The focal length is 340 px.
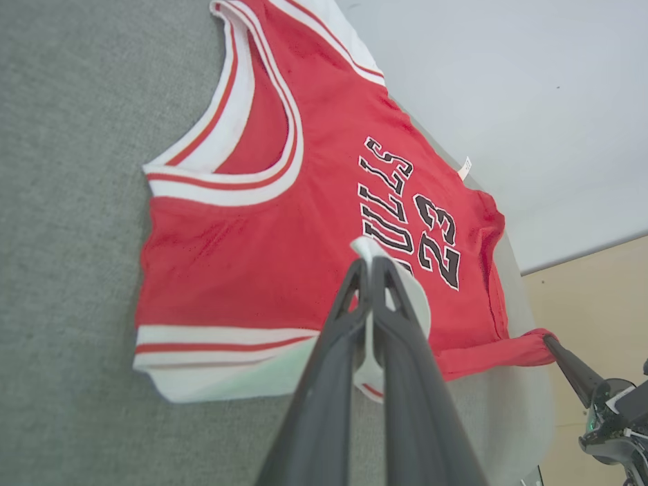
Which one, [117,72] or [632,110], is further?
[632,110]

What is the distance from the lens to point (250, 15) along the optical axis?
0.263m

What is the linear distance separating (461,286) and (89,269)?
32.7 centimetres

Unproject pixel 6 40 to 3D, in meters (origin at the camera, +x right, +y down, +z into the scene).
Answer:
(-0.135, -0.087, 0.154)

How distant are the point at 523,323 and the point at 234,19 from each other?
1.937 feet

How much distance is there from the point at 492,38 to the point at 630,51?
10.84 inches

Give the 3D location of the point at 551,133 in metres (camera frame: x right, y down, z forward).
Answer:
(0.517, -0.253, 0.716)

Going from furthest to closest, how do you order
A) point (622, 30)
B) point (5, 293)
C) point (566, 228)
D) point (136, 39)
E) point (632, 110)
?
point (566, 228), point (632, 110), point (622, 30), point (136, 39), point (5, 293)

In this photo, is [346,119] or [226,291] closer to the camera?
[226,291]

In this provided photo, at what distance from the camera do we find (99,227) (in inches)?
6.06

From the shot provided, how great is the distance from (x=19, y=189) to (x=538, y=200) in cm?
105.9

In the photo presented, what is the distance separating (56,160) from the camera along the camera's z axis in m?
0.151

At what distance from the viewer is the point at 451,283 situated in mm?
340

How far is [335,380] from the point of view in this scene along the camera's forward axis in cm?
6.7

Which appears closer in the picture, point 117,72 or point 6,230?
point 6,230

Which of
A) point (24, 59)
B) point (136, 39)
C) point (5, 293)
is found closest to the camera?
point (5, 293)

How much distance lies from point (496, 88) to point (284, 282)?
2.128 ft

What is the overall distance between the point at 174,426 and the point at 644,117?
1007 millimetres

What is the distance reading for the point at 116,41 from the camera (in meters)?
0.192

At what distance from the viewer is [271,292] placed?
19.7cm

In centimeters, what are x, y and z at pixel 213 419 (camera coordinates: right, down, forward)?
(-5.2, 8.3, 16.0)

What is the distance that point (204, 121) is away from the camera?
21.0 cm

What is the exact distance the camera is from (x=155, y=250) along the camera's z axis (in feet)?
0.543
